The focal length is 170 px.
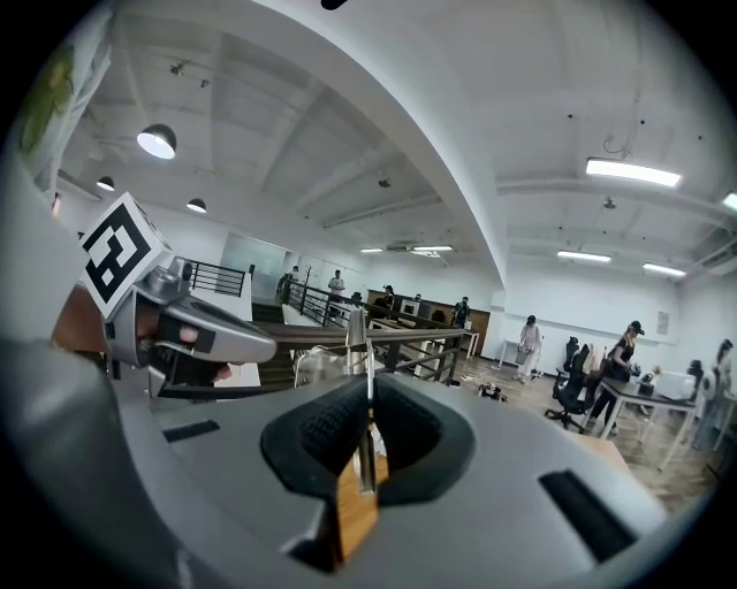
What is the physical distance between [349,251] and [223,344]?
6.279 m

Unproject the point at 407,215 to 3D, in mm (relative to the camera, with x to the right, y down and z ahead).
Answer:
(867, -1890, 4159)

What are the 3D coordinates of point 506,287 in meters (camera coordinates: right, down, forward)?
(3.578, -0.069, 3.974)

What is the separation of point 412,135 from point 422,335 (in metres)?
1.251

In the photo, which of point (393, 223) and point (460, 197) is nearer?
point (460, 197)

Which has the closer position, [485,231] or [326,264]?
[485,231]

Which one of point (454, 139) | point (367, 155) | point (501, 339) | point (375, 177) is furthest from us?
point (501, 339)

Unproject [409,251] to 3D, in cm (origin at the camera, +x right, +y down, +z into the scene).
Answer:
(114.1, -120.5, 528.2)

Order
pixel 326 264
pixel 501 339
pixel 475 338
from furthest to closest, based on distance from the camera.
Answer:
pixel 326 264 > pixel 475 338 > pixel 501 339

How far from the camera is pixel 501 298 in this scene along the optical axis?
4016 millimetres

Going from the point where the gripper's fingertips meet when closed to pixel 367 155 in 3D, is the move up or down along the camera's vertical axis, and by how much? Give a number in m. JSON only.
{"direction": "up", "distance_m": 2.397}

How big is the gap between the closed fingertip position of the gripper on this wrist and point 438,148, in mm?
1314

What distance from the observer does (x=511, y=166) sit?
179.4 centimetres

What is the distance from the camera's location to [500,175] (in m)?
2.059

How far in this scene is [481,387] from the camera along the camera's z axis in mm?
2112

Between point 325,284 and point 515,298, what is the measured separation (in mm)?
5746

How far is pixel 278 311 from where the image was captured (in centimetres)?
524.0

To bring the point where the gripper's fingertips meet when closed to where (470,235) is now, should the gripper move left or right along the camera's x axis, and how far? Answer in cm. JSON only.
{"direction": "right", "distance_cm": 115.6}

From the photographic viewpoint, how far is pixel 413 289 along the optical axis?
570.6cm

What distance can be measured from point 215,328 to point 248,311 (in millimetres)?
4593

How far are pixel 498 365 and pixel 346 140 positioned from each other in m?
5.797

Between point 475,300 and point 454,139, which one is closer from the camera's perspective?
point 454,139

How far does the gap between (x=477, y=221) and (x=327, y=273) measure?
5.090 metres

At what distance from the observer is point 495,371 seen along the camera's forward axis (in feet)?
10.381

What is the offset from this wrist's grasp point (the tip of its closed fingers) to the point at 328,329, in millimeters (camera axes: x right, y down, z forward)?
(-160, 98, 524)

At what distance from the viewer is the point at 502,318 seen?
390.8 centimetres

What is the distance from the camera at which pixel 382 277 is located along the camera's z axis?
604.8 cm
